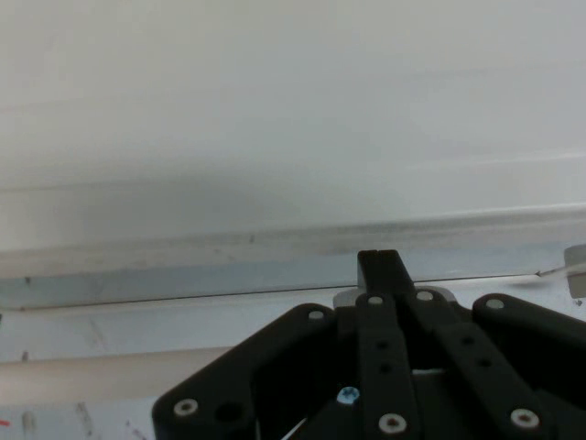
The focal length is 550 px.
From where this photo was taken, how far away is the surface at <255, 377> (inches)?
Roughly 4.7 in
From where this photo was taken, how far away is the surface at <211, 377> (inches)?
Roughly 4.6 in
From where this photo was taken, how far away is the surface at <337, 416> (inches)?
Roughly 4.2 in
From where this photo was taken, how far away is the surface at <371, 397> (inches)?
Roughly 4.0 in
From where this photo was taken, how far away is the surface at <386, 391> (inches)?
Roughly 4.1 in
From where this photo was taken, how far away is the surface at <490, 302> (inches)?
Roughly 5.7 in
